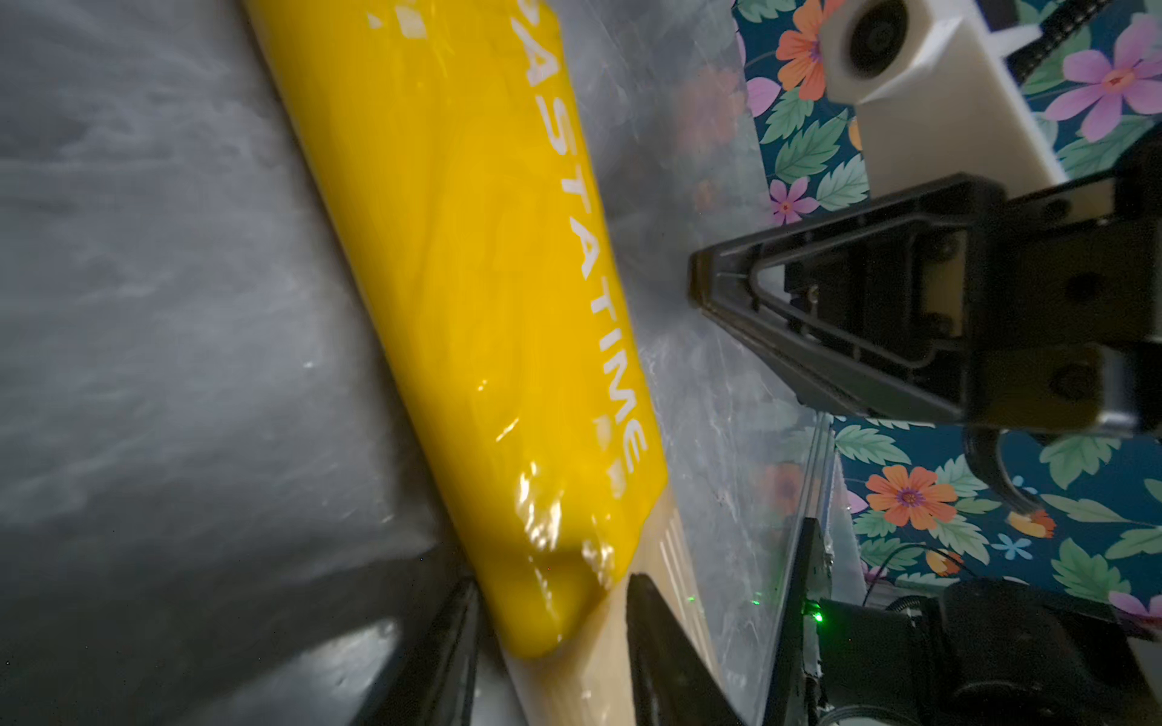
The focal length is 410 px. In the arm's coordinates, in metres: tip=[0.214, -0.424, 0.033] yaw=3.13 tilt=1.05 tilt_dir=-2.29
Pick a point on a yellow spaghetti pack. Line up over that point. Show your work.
Yellow spaghetti pack: at (471, 283)
Going straight down, the gripper lands at: (554, 601)
Offset right in the picture ≈ -0.031 m
Offset up in the picture ≈ 0.064 m
Picture right, in the arm's axes = (cos(yaw), sin(yaw)) = (cos(3.13), sin(3.13)) = (-1.000, 0.012)
Picture up, in the arm's axes = (-sin(yaw), cos(yaw)) = (-0.012, -1.000)
Move = offset right · picture right + offset up · picture up = -0.031 · (-1.000, 0.012) + 0.064 · (-0.012, -1.000) = (0.030, -0.064) m
Goal = tip + move = (0.214, -0.424) + (0.030, -0.064) = (0.244, -0.488) m
Distance to move = √(0.030² + (-0.064)²) = 0.071 m
Lined up already (within 0.02 m)? 0.071 ≥ 0.02, so no
